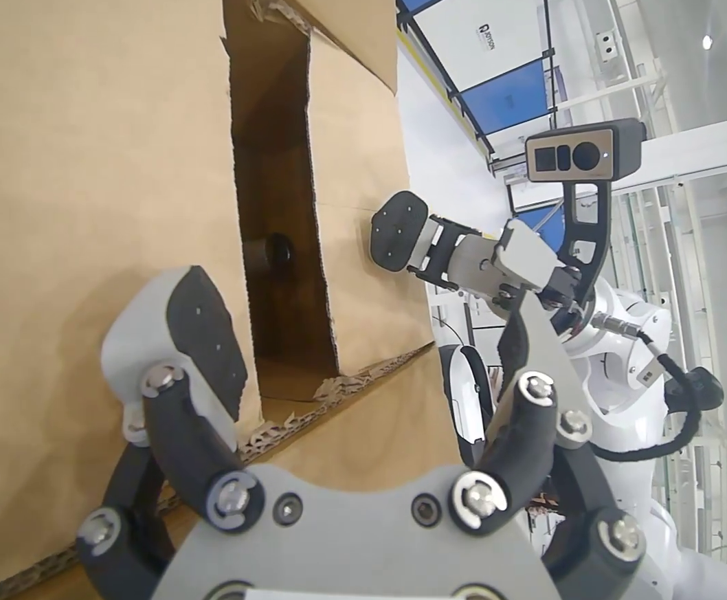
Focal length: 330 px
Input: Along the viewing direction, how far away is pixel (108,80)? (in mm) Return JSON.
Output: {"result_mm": 100}
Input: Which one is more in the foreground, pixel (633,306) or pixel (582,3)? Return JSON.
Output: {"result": "pixel (633,306)"}
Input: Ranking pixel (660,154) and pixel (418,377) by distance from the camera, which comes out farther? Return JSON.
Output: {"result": "pixel (660,154)"}
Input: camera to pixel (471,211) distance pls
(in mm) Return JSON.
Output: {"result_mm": 4110}
